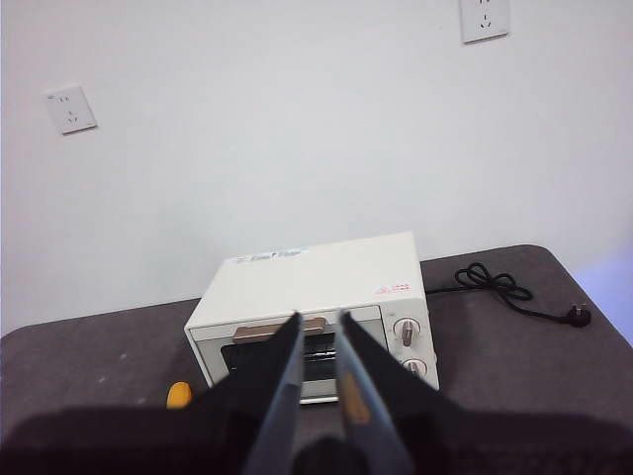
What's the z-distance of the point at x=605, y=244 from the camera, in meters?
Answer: approximately 1.050m
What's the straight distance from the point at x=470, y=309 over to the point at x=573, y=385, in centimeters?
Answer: approximately 23.8cm
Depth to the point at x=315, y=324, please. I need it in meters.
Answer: approximately 0.626m
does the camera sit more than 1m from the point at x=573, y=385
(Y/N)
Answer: N
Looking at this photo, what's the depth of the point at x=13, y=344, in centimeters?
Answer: approximately 114.0cm
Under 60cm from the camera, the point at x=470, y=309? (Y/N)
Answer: N
